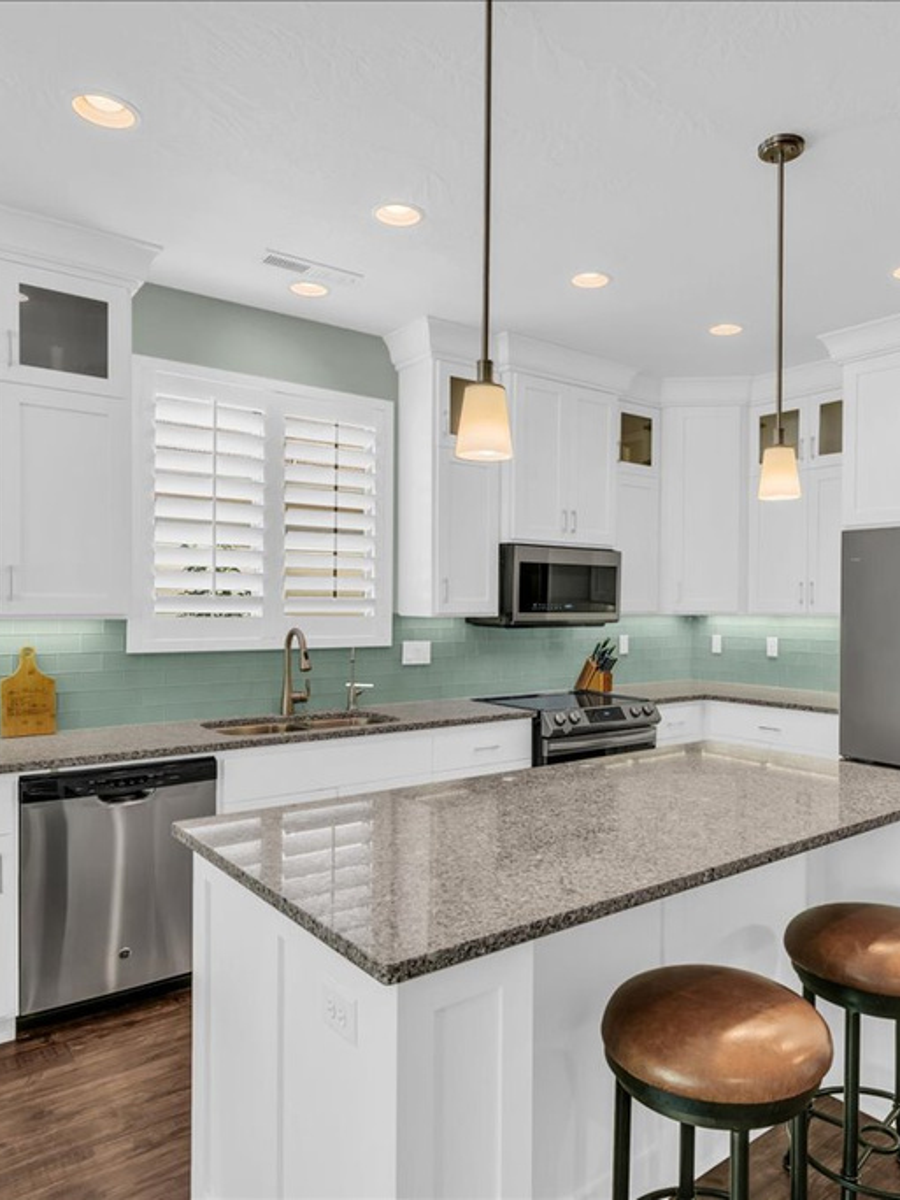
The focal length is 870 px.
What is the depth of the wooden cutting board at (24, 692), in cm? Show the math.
Endpoints: (26, 646), (26, 737)
Real span: about 33.1 cm
Apparent span = 737 - 646 = 91 px
Depth = focal length * real span / apparent span = 870 * 33.1 / 91 = 316.5 cm
